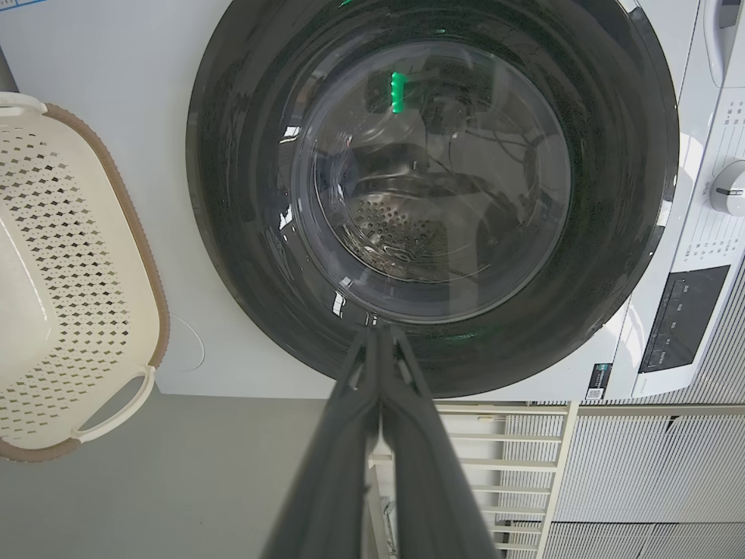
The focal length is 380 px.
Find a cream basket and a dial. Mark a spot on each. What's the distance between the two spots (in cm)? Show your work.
Cream basket: pixel (30, 305), depth ≈ 40.4 cm
Dial: pixel (741, 187), depth ≈ 32.7 cm
Difference in the image plane ≈ 72.3 cm
Depth difference = 40.4 − 32.7 = 7.7 cm
Distance = √(difference in the image plane² + depth difference²) = √(72.3² + 7.7²) = 72.7 cm
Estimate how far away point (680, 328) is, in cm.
41.6
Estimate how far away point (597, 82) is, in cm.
30.5
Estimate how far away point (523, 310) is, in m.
0.403
